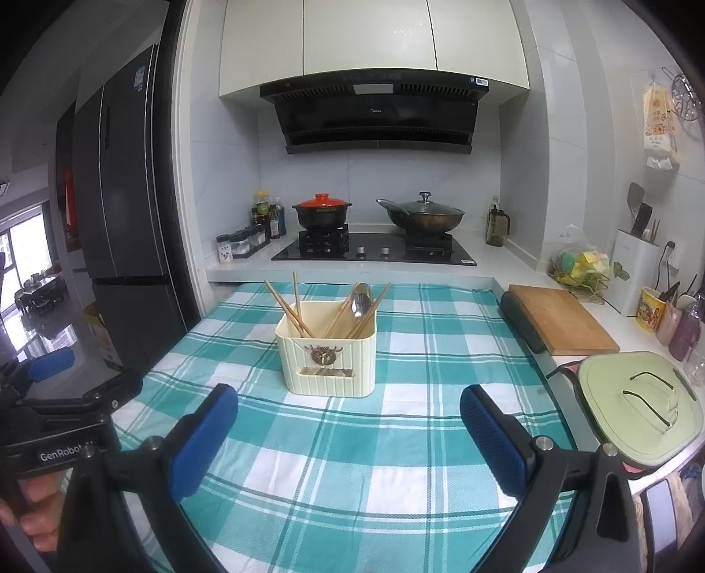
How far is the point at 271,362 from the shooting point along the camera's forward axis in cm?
53.7

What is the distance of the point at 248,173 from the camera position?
3.781 feet

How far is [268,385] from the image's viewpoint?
477 millimetres

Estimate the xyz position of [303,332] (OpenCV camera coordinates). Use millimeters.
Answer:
(-79, 48, 477)

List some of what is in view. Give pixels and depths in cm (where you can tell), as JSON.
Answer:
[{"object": "cream utensil holder", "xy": [328, 361], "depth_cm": 41.1}, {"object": "metal spoon", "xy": [362, 299], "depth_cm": 48.2}, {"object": "wooden cutting board", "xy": [560, 317], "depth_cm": 48.5}, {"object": "stove", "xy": [375, 251], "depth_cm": 101.7}, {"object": "pale green lid", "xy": [639, 405]}]

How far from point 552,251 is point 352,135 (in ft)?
3.154

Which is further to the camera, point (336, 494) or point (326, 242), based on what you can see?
point (326, 242)

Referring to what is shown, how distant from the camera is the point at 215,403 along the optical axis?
0.098 m

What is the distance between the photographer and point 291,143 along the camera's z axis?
109.7 centimetres

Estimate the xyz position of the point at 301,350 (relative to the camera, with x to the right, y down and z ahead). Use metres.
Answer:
(-0.071, 0.070, 0.409)

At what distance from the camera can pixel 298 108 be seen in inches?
36.41

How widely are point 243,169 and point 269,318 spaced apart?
835mm

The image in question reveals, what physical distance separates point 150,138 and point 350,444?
1126 millimetres

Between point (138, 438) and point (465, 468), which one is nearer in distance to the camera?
point (465, 468)

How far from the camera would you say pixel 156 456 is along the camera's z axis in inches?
2.40

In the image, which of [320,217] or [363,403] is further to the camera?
[320,217]

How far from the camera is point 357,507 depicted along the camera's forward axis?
26.9 cm

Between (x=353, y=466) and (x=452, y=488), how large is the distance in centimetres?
14.1
